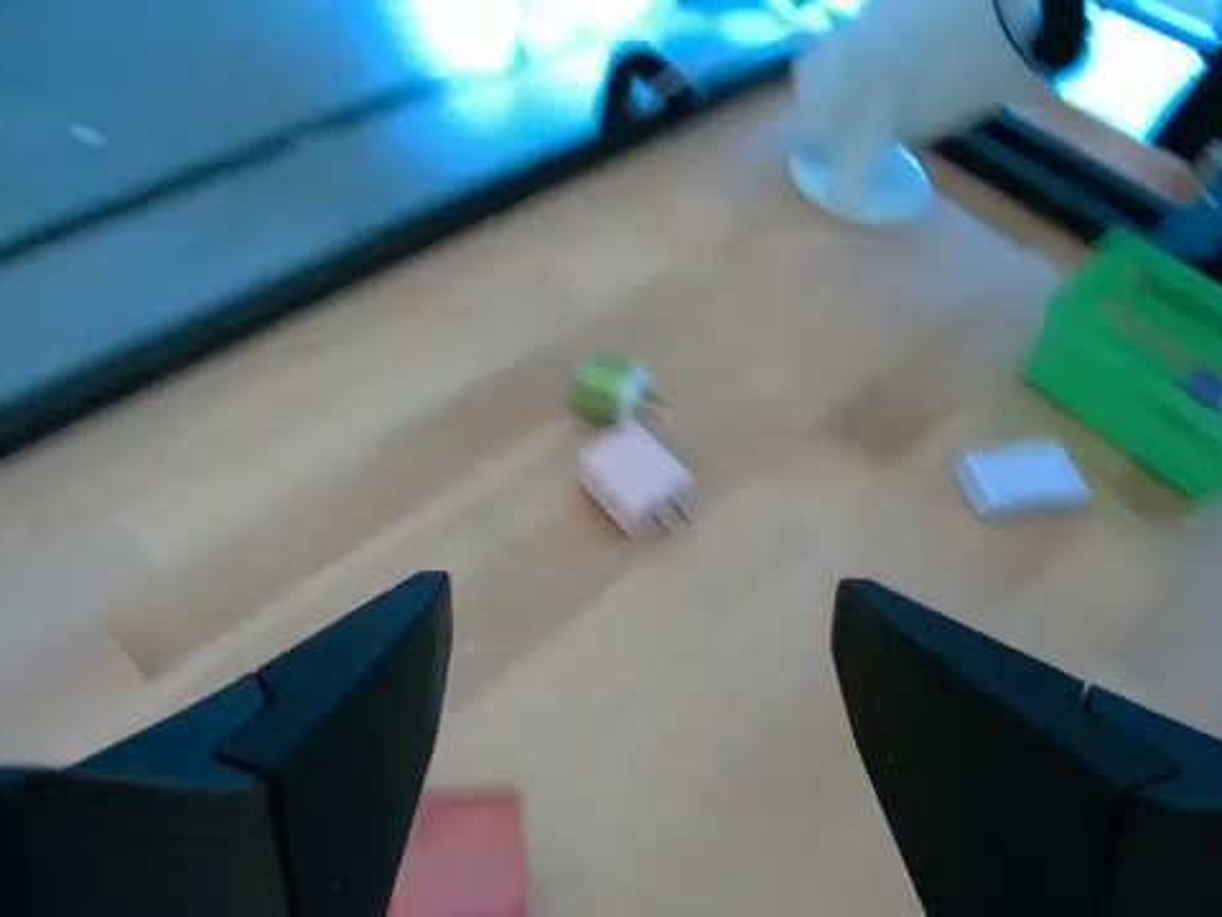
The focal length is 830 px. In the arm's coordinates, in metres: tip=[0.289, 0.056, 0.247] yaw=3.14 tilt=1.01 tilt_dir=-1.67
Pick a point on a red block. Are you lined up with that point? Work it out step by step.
Red block: at (462, 880)
Going straight down, the gripper lands at: (500, 895)
Offset right in the image ≈ -0.013 m
Offset up in the image ≈ 0.005 m
Image right, in the arm's axes = (cos(yaw), sin(yaw)) = (cos(3.14), sin(3.14)) = (-1.000, 0.002)
Image up, in the arm's axes = (-sin(yaw), cos(yaw)) = (-0.002, -1.000)
Move = offset right × image right + offset up × image up = -0.013 × (-1.000, 0.002) + 0.005 × (-0.002, -1.000) = (0.013, -0.005) m
New position = tip + move = (0.289, 0.056) + (0.013, -0.005) = (0.302, 0.051) m
Length of the move = √(0.013² + (-0.005)²) = 0.014 m
Lined up (within 0.02 m)? 0.014 < 0.02, so yes
